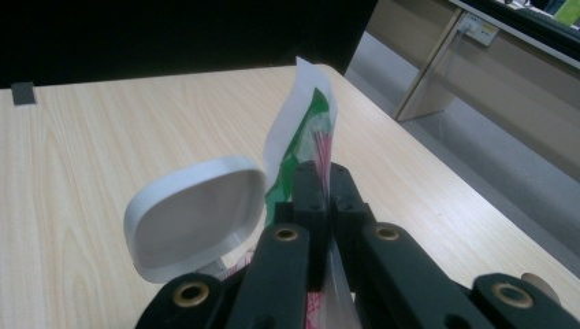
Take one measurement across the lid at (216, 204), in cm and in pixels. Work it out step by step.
True span ≈ 7.2 cm
Edge pixels: (129, 248), (265, 180)
Apparent span = √((265 − 129)² + (248 − 180)²) = 152 px
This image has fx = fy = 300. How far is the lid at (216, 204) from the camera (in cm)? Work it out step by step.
Depth = focal length × true span / apparent span = 300 × 7.2 / 152 = 14.2 cm
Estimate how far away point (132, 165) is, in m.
0.346
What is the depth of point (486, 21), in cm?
130.7
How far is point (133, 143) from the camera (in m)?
0.368
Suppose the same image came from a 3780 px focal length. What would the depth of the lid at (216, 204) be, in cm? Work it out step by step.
Depth = focal length × true span / apparent span = 3780 × 7.2 / 152 = 179.1 cm
